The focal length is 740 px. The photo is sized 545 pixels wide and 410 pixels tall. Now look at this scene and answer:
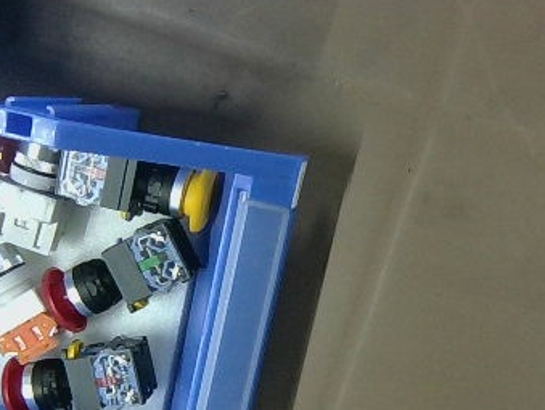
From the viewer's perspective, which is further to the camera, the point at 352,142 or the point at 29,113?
the point at 352,142

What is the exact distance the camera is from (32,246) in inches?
16.62

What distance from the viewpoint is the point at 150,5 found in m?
0.439

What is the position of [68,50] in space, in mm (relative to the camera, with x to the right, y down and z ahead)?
(-116, -88, 449)

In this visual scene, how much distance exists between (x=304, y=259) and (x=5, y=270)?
0.167 m

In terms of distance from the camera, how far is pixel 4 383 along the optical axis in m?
0.426

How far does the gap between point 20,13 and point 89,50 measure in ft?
0.143

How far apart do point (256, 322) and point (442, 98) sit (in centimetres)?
16.5

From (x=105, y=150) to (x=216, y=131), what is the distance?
12.0cm

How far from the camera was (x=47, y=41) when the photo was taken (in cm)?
45.0

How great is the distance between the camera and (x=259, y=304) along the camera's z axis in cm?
39.0

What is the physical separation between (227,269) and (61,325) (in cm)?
10.8

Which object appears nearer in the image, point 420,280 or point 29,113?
point 29,113

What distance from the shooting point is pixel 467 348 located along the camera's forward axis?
0.441m

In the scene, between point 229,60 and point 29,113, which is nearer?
point 29,113

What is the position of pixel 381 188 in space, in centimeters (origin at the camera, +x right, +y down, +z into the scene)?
(6.4, -0.9, 43.5)

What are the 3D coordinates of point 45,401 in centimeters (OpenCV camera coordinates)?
(-12.6, 10.9, 42.0)

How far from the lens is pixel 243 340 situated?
1.277ft

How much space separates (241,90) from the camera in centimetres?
43.9

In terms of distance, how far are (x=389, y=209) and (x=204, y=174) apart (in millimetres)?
114

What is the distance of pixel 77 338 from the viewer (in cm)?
44.3
